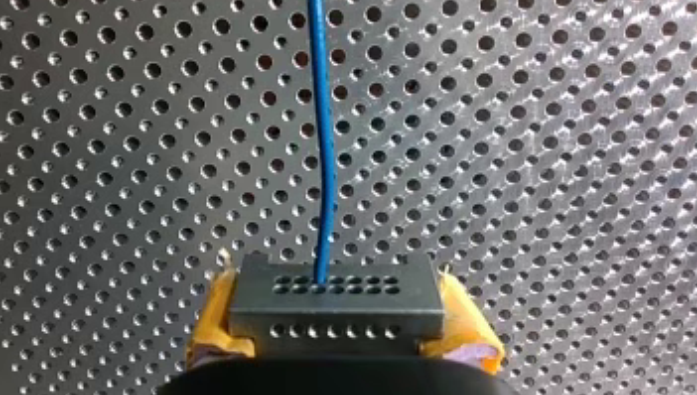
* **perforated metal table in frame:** yes
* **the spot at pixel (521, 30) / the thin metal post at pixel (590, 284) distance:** not in frame
